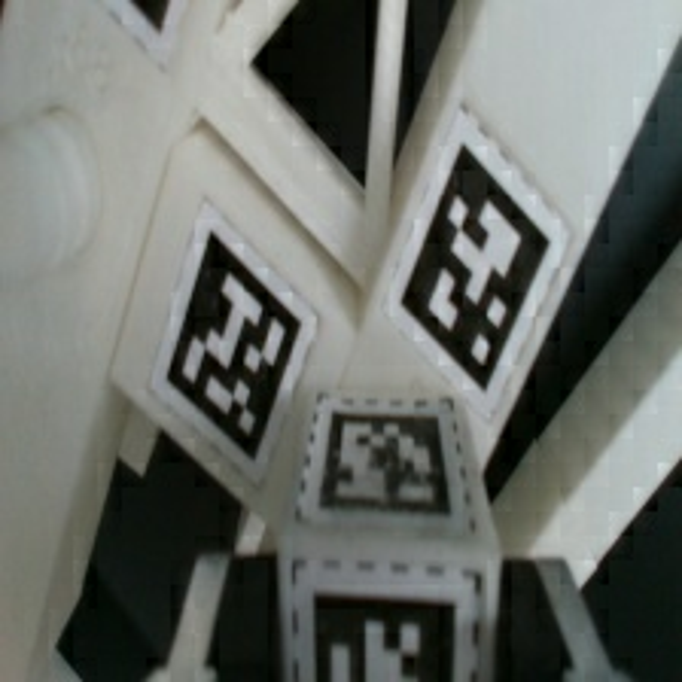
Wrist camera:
By my estimate, the spot at pixel (342, 208) is 9.5 cm from the camera.
Of the spot at pixel (516, 105) and the spot at pixel (640, 187), the camera is closer to the spot at pixel (516, 105).
Measured from the camera, the spot at pixel (500, 342) is 9.1 cm away.
The z-distance from the camera to the spot at pixel (372, 217) is 9.5 cm.
The direct distance between the spot at pixel (516, 105) and the spot at pixel (372, 217) works out to 2.8 cm.
From where the picture was taken, the spot at pixel (257, 500) is about 9.9 cm away.
Measured in 3D, the distance from the spot at pixel (281, 461) to the spot at pixel (500, 342) is 4.5 cm.
